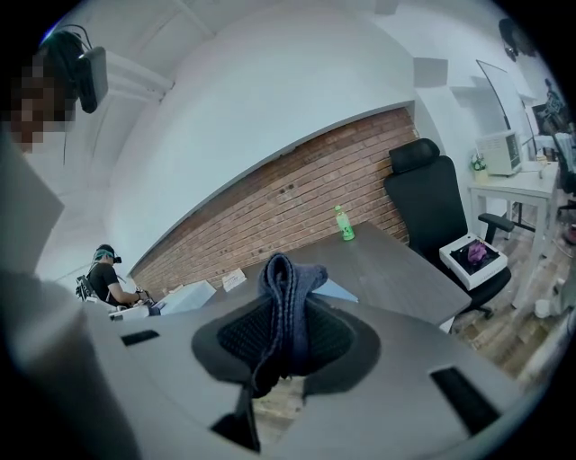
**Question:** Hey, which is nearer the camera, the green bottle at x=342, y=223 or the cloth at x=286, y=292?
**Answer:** the cloth

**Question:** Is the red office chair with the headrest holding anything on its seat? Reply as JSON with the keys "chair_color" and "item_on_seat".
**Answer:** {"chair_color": "black, not red", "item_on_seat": "a white box or tray with something purple in it"}

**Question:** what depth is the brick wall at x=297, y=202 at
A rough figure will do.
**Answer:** 37 inches

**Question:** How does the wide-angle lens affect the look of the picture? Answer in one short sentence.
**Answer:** The lens gives a strongly curved, fisheye-like view with dark corners.

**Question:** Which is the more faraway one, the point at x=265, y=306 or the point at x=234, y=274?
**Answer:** the point at x=234, y=274

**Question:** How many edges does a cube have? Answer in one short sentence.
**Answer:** A cube has twelve edges.

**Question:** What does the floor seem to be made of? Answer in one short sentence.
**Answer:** The floor seems to be made of wood or wood-look planks.

